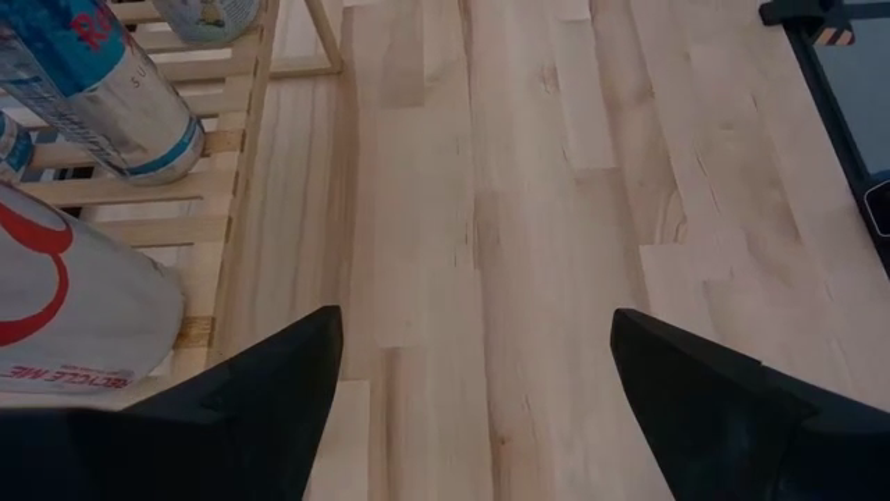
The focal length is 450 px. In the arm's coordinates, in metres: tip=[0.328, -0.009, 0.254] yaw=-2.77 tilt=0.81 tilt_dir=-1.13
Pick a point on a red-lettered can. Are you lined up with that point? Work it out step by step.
Red-lettered can: at (91, 299)
Where the gripper would land if lowered vertically: (488, 431)
Error right in the picture ≈ -0.136 m
Error up in the picture ≈ 0.023 m
Picture right, in the arm's axes = (cos(yaw), sin(yaw)) = (cos(-2.77), sin(-2.77)) = (-0.932, -0.363)
Picture up, in the arm's axes = (-sin(yaw), cos(yaw)) = (0.363, -0.932)
Move = error right · picture right + error up · picture up = -0.136 · (-0.932, -0.363) + 0.023 · (0.363, -0.932) = (0.135, 0.028) m
New position = tip + move = (0.328, -0.009) + (0.135, 0.028) = (0.463, 0.019) m
Length of the move = √(0.135² + 0.028²) = 0.138 m
Lined up (within 0.02 m)? 0.138 ≥ 0.02, so no
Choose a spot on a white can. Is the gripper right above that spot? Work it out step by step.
White can: at (209, 21)
Where the gripper would land if lowered vertically: (488, 431)
Error right in the picture ≈ -0.157 m
Error up in the picture ≈ 0.211 m
Picture right, in the arm's axes = (cos(yaw), sin(yaw)) = (cos(-2.77), sin(-2.77)) = (-0.932, -0.363)
Picture up, in the arm's axes = (-sin(yaw), cos(yaw)) = (0.363, -0.932)
Move = error right · picture right + error up · picture up = -0.157 · (-0.932, -0.363) + 0.211 · (0.363, -0.932) = (0.223, -0.140) m
New position = tip + move = (0.328, -0.009) + (0.223, -0.140) = (0.551, -0.149) m
Length of the move = √(0.223² + (-0.140)²) = 0.263 m
Lined up (within 0.02 m)? 0.263 ≥ 0.02, so no
